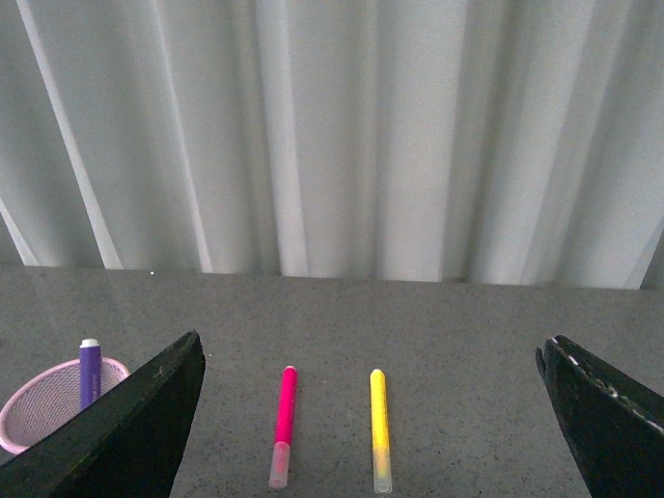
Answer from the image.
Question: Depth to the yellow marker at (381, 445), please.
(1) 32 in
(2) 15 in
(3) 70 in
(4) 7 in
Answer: (2) 15 in

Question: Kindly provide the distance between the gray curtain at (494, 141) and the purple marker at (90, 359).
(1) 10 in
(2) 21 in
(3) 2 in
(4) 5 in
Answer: (2) 21 in

